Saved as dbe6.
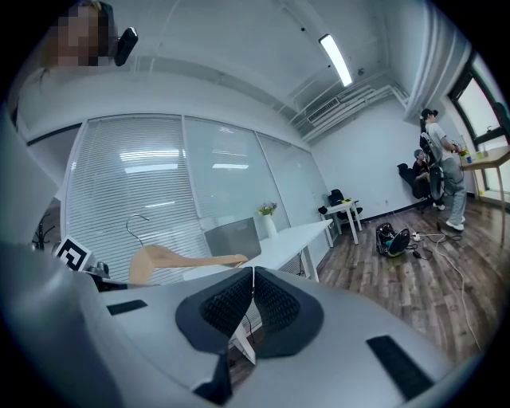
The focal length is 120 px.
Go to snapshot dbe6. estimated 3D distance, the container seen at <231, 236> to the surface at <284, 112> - 358 centimetres
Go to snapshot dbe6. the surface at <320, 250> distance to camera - 188 centimetres
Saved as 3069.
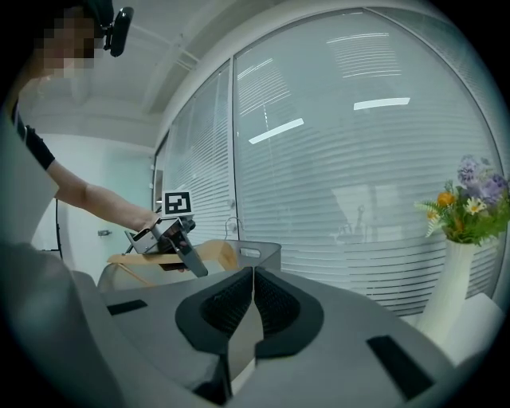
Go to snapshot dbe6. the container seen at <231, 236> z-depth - 62 centimetres
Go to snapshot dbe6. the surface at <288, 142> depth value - 243 centimetres
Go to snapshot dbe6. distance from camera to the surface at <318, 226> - 97 centimetres
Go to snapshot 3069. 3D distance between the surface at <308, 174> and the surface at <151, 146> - 268 centimetres
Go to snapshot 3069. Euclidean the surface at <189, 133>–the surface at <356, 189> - 116 centimetres
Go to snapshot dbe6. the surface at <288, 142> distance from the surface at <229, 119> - 144 centimetres
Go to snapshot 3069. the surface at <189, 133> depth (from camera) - 85 centimetres
